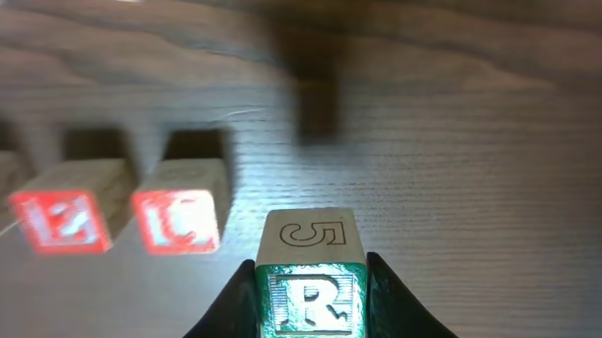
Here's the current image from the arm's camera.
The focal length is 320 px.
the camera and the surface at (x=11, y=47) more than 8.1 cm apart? Yes.
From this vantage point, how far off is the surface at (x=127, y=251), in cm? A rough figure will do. 17 cm, roughly.
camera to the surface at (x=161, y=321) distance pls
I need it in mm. 193 mm from the camera.
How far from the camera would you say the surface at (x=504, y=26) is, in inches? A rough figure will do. Roughly 5 in from the viewpoint.
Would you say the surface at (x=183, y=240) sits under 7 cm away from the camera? No.
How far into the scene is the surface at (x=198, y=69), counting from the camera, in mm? Around 132 mm.
